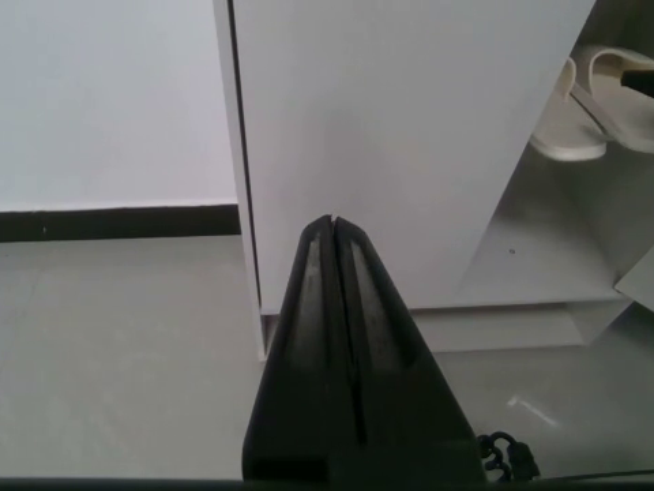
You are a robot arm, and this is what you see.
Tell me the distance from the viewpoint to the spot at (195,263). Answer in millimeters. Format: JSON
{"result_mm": 828}
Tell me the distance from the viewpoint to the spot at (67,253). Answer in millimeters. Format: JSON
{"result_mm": 824}
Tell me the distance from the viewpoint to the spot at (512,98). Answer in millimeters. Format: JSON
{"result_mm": 409}
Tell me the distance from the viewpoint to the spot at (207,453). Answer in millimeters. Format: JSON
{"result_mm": 633}
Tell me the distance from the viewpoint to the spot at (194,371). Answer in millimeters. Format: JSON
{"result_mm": 706}
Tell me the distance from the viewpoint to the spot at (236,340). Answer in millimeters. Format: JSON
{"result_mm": 744}
